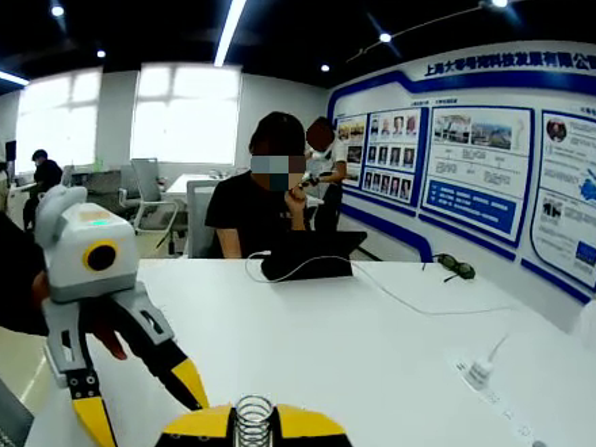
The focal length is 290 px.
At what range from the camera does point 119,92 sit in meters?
3.553

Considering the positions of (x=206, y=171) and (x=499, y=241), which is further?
(x=206, y=171)

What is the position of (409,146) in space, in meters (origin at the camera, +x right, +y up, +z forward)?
(1.228, 0.864, 2.893)

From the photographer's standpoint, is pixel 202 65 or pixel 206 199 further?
pixel 202 65

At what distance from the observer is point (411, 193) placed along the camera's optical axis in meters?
2.880

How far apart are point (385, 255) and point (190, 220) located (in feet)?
8.503

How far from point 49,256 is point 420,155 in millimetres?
3075

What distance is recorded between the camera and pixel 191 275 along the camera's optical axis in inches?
22.19

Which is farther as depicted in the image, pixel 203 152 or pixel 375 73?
pixel 203 152

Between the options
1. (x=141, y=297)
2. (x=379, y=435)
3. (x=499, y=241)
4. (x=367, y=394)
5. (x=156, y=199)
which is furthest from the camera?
(x=156, y=199)

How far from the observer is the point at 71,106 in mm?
3263

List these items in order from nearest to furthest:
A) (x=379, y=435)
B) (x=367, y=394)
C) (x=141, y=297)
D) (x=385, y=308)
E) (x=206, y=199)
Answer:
(x=141, y=297)
(x=379, y=435)
(x=367, y=394)
(x=385, y=308)
(x=206, y=199)

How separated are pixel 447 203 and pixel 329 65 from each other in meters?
2.818

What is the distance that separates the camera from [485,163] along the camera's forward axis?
1.978 m

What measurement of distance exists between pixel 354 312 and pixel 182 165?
4.237m

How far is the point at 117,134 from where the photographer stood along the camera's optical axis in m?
3.681

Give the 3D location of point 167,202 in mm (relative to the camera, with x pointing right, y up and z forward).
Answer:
(-896, 170, 1838)

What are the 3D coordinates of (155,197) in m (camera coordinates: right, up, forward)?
(-1.155, 0.251, 2.135)

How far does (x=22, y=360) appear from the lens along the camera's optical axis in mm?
836

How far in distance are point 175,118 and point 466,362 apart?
4.575 meters

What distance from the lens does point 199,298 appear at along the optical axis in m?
0.475

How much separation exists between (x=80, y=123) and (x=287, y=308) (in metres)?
4.807

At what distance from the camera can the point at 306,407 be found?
269 mm
